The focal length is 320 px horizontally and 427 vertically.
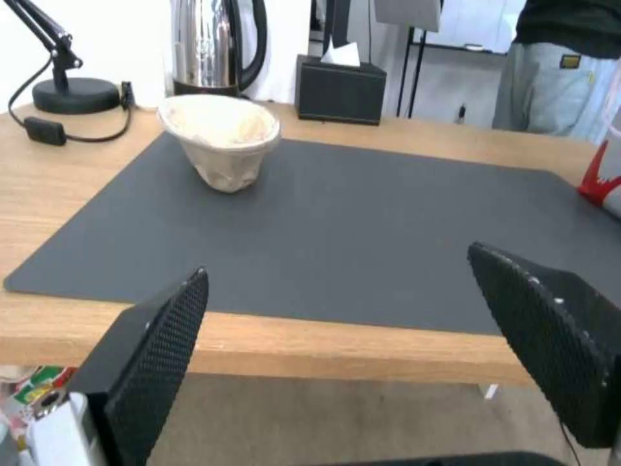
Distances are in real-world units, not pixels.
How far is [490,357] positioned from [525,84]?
1159 mm

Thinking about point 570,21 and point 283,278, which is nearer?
point 283,278

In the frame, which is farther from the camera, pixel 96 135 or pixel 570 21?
pixel 570 21

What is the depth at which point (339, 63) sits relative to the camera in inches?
28.53

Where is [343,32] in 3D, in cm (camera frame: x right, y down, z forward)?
(9.6, -42.8, 87.8)

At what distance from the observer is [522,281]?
0.293 feet

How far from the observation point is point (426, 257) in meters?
0.347

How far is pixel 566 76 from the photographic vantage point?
100.2 centimetres

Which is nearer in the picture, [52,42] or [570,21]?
[52,42]

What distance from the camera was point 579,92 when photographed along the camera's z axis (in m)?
1.001

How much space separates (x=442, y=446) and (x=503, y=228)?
882mm

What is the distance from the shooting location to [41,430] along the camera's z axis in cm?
6.0

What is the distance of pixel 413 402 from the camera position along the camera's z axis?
119.1 cm

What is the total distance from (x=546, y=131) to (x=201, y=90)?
1135 mm

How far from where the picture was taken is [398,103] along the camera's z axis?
259.4cm

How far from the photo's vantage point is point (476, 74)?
2.627 meters

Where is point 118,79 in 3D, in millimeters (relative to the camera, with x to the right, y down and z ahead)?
(-477, -294, 781)

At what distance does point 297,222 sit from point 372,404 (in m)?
0.955

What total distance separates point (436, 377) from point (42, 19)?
0.759 metres

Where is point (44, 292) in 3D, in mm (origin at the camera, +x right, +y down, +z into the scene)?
(-213, 34, 251)

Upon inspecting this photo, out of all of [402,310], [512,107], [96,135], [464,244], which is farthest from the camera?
[512,107]

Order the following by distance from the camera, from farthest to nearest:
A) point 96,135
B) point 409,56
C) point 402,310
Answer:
point 409,56, point 96,135, point 402,310

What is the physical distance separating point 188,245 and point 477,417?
4.097ft
